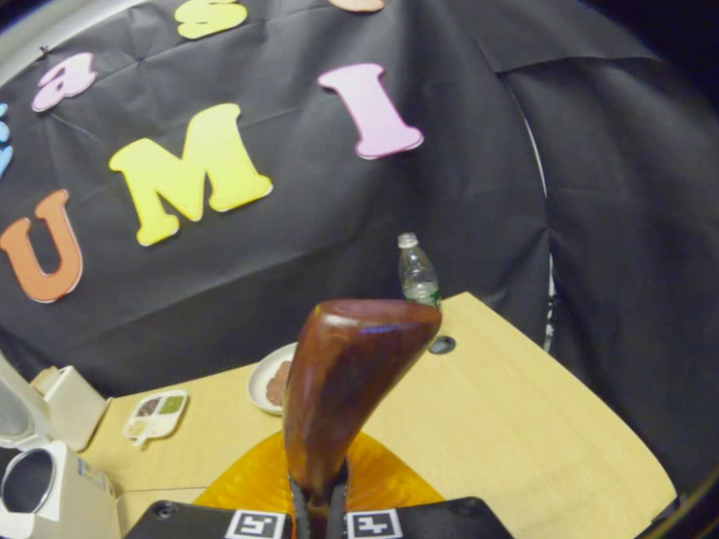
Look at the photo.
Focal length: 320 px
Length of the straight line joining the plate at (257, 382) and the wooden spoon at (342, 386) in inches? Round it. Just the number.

22

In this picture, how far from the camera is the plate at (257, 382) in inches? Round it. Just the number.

21

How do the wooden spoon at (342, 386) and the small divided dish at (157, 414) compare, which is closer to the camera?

wooden spoon

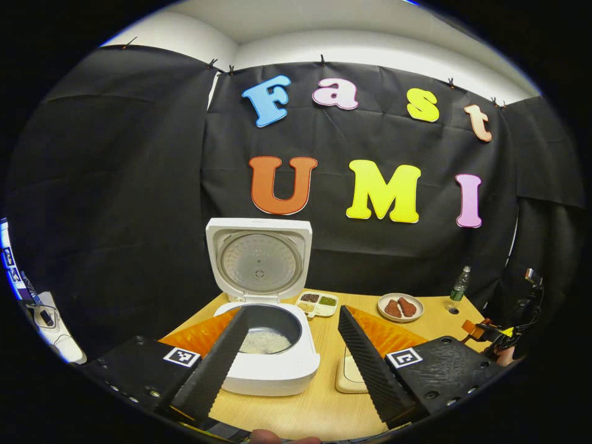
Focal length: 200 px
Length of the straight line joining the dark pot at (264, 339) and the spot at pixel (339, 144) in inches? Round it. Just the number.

32

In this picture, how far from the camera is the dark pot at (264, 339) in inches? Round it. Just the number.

15

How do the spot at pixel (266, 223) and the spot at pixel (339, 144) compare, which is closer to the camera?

spot at pixel (266, 223)

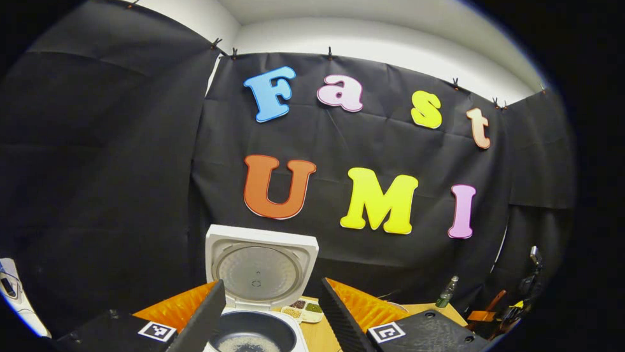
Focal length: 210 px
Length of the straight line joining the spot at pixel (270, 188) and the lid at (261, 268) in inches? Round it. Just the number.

19

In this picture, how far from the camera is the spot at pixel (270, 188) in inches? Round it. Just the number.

32

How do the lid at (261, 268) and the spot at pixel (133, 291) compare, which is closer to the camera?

lid at (261, 268)

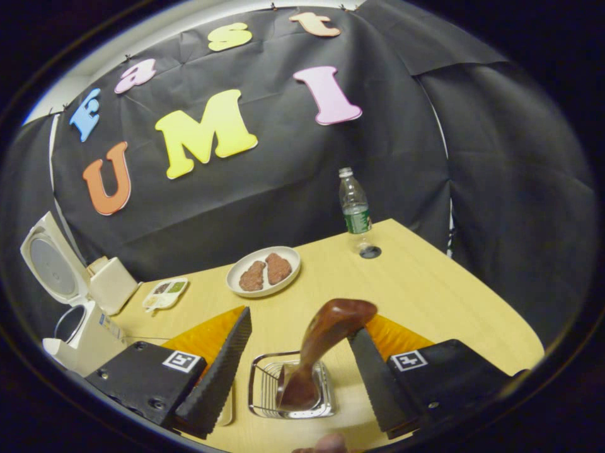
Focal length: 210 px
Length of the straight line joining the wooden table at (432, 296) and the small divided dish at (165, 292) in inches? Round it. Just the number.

28

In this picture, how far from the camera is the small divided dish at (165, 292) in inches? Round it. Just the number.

20

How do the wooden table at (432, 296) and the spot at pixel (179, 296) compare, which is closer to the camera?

wooden table at (432, 296)

